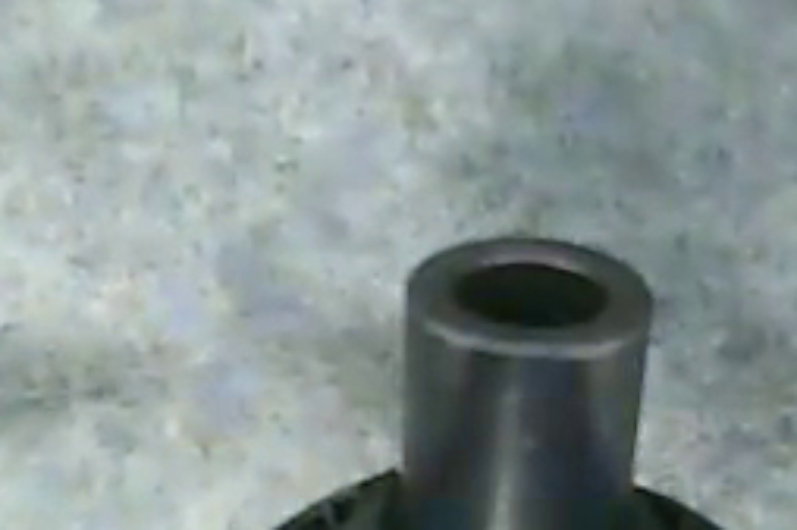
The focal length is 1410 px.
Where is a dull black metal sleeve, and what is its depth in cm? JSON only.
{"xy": [528, 456], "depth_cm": 10.7}
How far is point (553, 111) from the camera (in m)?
0.132
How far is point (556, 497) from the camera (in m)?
0.109
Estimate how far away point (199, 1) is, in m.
0.130
